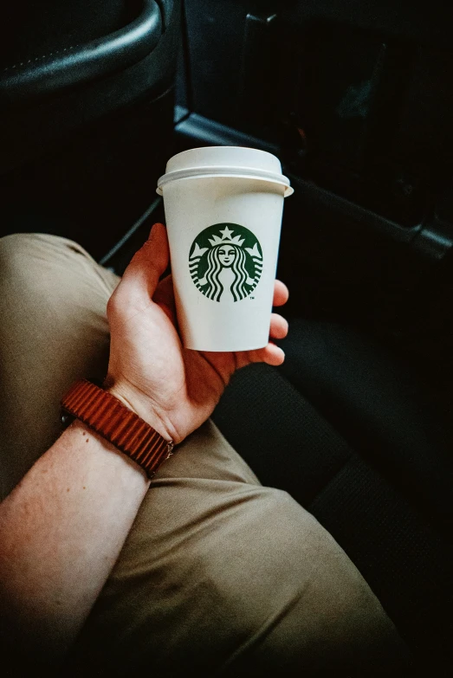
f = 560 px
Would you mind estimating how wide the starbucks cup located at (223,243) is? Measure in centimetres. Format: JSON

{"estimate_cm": 7}

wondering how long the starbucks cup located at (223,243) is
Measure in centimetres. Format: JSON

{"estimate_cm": 14}

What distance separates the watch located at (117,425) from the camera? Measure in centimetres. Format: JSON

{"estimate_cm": 39}

